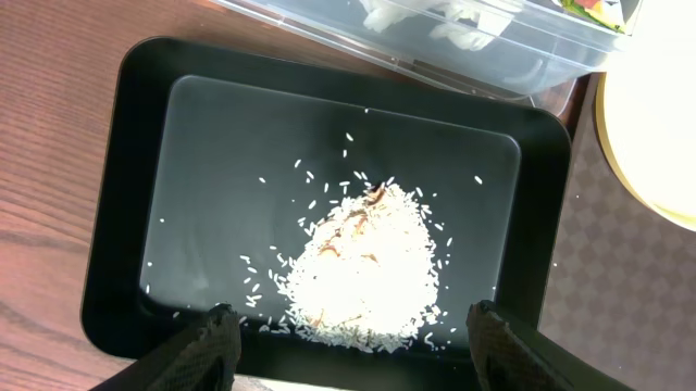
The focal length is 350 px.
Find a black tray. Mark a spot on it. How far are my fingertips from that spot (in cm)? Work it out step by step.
Where the fingertips would meet: pixel (346, 321), depth ~ 9.5 cm
Black tray: pixel (225, 113), depth ~ 23.9 cm
Forward = object depth - fingertip depth = 23.9 - 9.5 = 14.4 cm
Right of the fingertips ~ -8.4 cm
Down from the fingertips ~ -9.0 cm
Distance = sqrt(forward**2 + right**2 + down**2) = sqrt(14.4**2 + (-8.4)**2 + (-9.0)**2) = 18.9 cm
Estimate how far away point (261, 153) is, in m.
0.241
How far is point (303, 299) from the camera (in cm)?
24.5
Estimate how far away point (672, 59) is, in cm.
25.3
